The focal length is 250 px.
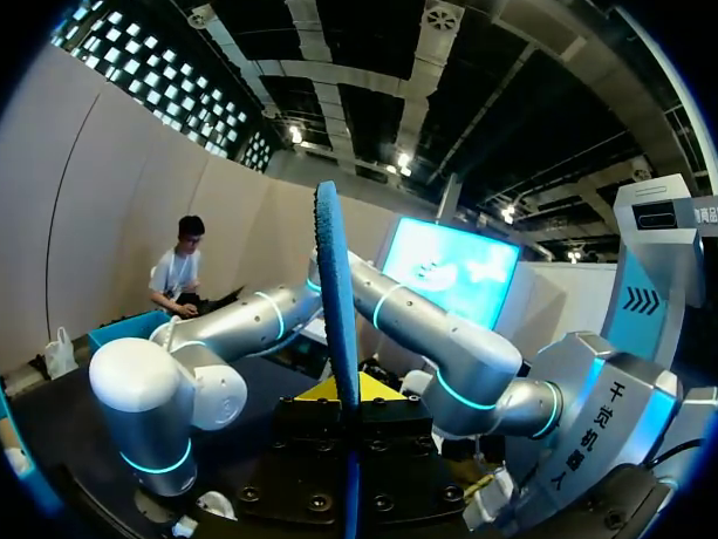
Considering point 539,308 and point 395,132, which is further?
point 395,132

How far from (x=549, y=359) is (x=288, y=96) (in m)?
6.299

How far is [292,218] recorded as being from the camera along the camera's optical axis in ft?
8.415

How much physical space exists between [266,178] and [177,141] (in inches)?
47.18

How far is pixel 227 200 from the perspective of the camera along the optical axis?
2.363 metres

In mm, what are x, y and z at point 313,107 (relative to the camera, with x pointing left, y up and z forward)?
(1055, 3875, 4914)

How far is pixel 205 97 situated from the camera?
11.253ft

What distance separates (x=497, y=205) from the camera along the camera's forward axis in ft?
20.140

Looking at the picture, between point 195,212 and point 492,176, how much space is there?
20.170ft

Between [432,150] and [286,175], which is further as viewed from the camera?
[286,175]

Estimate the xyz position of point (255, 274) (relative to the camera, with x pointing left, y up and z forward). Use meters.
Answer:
(1.143, -0.053, 2.586)

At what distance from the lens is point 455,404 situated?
0.318 m

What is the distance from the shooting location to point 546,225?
18.151ft

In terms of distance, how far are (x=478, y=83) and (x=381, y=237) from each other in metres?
3.256

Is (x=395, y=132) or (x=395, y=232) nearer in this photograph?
(x=395, y=232)

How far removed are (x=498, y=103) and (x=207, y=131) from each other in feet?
18.787

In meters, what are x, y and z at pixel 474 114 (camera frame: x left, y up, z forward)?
(-2.166, 2.906, 3.584)

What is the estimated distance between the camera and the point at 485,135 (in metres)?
4.005

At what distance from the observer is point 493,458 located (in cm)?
162.4

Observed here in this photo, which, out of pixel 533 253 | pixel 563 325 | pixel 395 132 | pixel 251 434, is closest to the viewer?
pixel 251 434

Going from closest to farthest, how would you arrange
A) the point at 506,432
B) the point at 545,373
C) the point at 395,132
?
the point at 506,432 → the point at 545,373 → the point at 395,132

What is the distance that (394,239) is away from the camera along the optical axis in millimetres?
2141

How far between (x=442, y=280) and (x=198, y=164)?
253.7 cm
